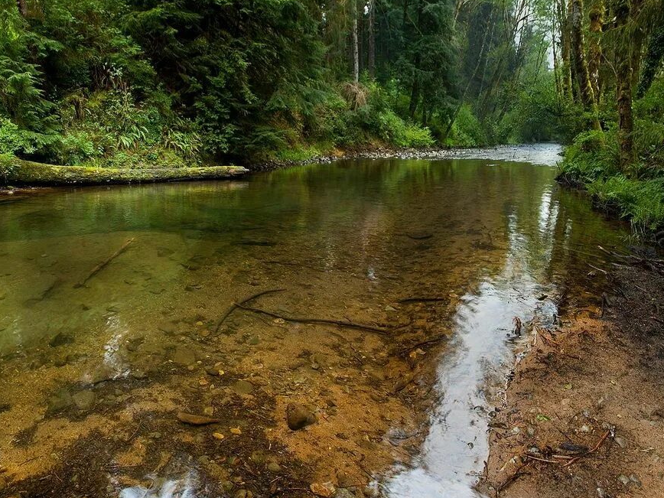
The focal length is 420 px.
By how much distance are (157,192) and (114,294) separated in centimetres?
625

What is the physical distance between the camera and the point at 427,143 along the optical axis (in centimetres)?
3048

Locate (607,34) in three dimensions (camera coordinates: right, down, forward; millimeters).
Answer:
(4641, -3680, 7856)

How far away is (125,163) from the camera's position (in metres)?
10.7

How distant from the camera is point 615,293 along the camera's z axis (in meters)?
4.46

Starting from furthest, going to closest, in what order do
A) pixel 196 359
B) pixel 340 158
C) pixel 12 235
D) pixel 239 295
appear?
1. pixel 340 158
2. pixel 12 235
3. pixel 239 295
4. pixel 196 359

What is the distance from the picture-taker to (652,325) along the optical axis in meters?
3.73

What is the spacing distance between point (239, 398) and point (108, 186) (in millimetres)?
9255

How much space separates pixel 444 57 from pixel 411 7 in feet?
12.6

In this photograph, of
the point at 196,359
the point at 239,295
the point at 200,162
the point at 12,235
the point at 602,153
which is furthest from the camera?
the point at 200,162

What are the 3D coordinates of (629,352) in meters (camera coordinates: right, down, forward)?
(2.12, 0.75, 3.32)

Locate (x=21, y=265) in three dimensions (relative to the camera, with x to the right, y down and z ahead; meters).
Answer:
(-3.50, 0.18, 4.28)

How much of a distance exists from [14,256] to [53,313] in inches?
73.2

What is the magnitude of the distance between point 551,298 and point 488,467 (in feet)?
8.32

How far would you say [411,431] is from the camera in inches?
96.3

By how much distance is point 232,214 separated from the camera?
739cm

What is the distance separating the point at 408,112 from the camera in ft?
103

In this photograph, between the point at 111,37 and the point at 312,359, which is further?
the point at 111,37

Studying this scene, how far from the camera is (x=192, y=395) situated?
2511 millimetres

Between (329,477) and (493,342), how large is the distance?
6.23 ft

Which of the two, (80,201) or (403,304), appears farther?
(80,201)

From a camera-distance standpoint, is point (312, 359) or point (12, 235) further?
point (12, 235)

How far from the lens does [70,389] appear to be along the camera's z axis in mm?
2440
